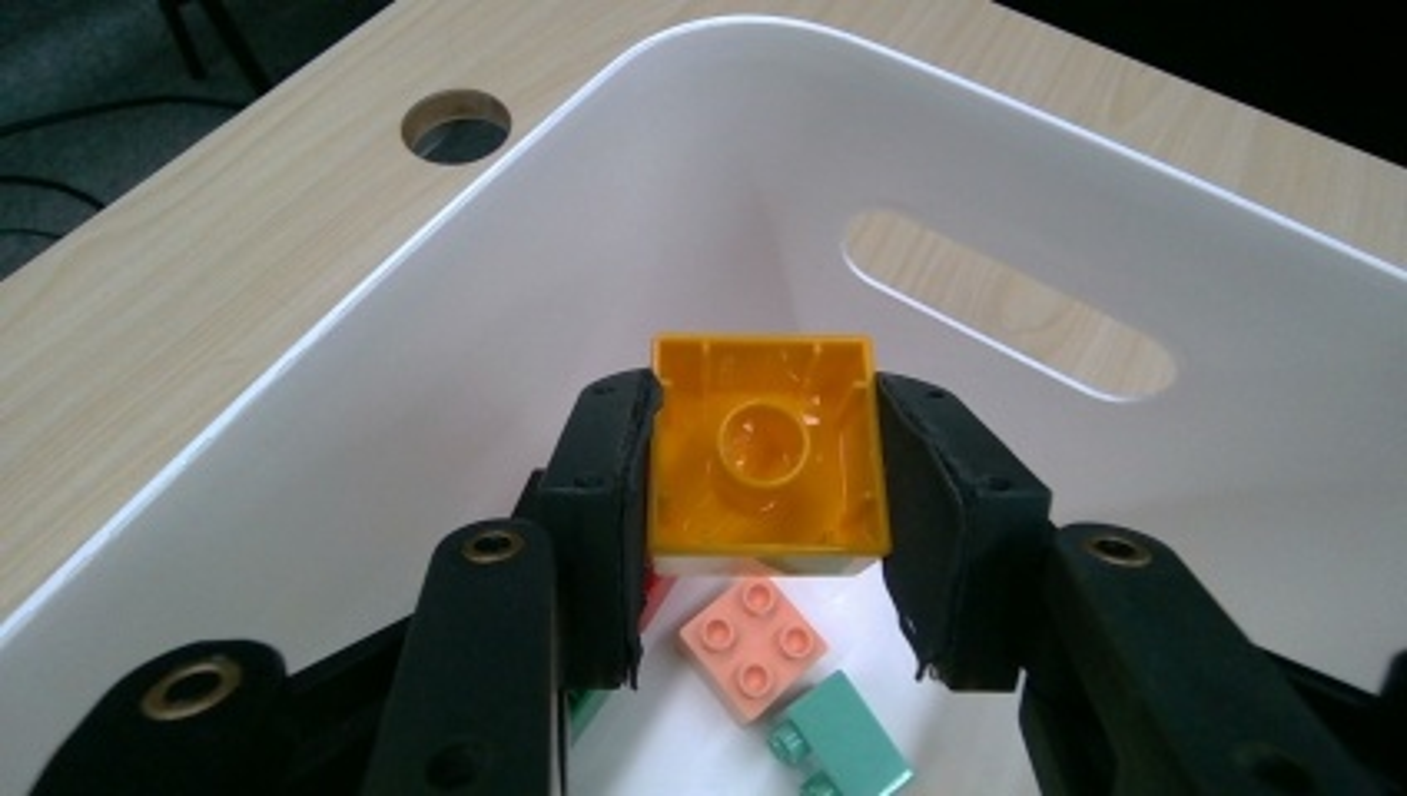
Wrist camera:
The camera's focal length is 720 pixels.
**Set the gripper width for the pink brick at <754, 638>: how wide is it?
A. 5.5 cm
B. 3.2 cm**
B

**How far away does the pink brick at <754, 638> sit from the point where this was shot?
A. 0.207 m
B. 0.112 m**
A

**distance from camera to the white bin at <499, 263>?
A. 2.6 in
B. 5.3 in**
B

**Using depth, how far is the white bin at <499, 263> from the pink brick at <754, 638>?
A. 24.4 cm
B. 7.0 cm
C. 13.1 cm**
C

